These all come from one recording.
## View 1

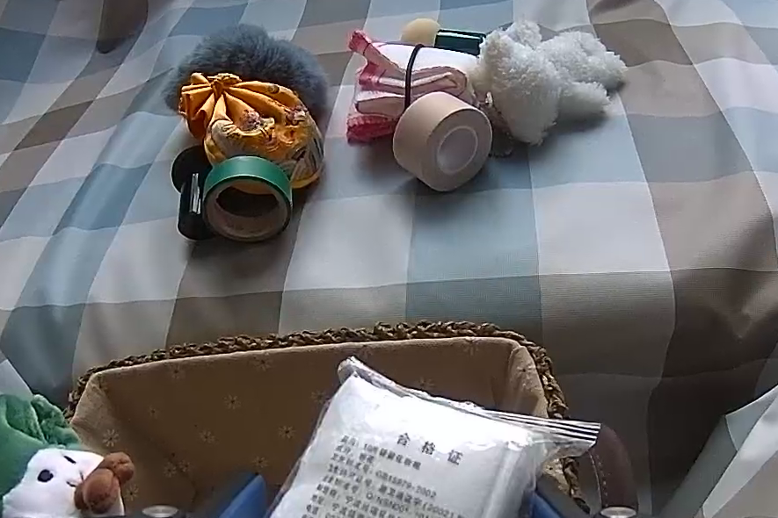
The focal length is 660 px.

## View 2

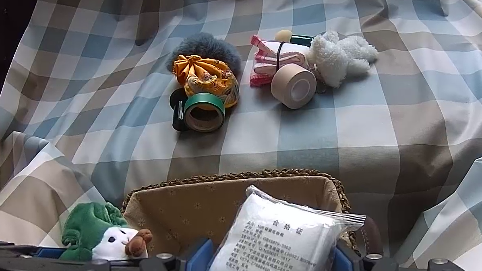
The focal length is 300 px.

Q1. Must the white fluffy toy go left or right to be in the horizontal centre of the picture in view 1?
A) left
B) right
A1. A)

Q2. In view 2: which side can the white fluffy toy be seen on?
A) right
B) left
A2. A)

